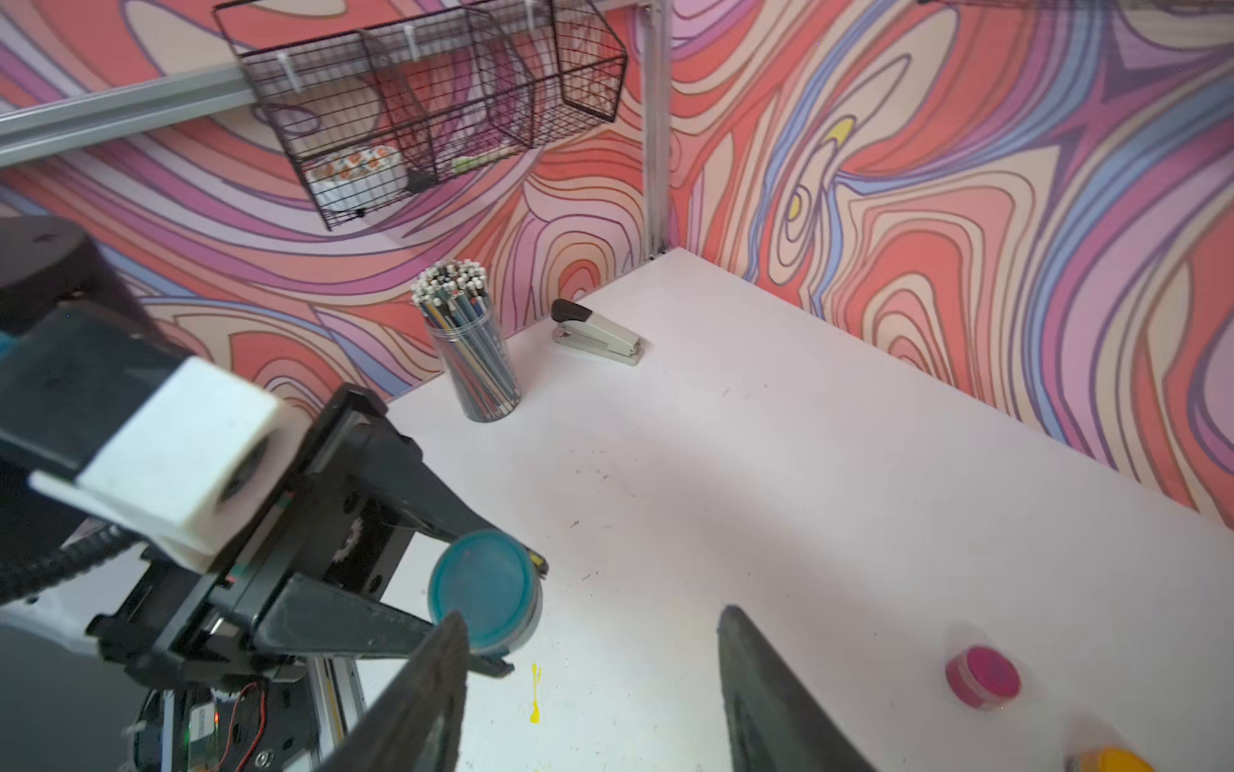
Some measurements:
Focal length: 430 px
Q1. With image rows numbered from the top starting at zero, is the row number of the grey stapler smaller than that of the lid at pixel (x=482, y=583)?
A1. Yes.

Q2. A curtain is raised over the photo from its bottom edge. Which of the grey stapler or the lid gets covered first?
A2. The lid.

